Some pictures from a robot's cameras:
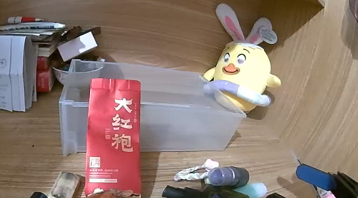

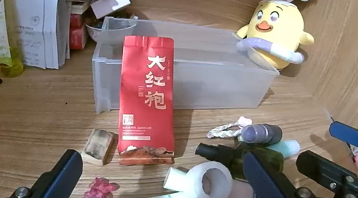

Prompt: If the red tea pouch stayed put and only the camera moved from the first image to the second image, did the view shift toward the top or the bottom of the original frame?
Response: The bottom.

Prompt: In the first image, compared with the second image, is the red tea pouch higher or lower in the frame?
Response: Lower.

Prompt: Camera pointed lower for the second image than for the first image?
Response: Yes.

